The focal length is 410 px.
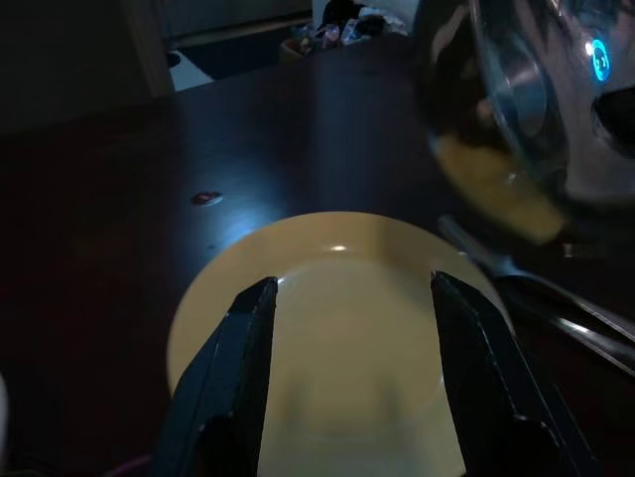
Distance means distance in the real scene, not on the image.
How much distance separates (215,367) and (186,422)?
0.038 ft

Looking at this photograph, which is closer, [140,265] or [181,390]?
[181,390]

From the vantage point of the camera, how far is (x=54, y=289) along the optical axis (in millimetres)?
291

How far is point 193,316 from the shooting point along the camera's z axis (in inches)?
9.64

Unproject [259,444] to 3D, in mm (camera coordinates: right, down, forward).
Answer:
(-13, 43, 82)

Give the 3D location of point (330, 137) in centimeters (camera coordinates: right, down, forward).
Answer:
(1.0, -10.8, 45.5)

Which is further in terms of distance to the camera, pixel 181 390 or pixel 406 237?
pixel 406 237

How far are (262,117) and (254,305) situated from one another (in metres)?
0.437

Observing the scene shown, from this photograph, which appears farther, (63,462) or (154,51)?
(154,51)

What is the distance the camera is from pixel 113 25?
86.4 cm

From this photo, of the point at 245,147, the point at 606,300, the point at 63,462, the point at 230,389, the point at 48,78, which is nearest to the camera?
the point at 230,389

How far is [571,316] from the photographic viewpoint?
270 mm

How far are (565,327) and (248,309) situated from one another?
248 millimetres

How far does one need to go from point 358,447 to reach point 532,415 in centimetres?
15.8

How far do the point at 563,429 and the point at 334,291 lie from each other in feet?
0.716

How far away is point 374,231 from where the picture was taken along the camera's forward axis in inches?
12.16

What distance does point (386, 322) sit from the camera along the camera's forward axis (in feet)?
0.851

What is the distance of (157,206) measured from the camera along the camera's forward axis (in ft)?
1.195

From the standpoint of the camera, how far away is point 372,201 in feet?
1.204

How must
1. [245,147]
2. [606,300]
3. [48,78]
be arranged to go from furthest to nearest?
[48,78]
[245,147]
[606,300]

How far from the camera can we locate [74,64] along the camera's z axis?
2.883 ft

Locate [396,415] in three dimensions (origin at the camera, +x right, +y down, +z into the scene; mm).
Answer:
(39, 96, 213)

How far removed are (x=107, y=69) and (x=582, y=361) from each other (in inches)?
40.06
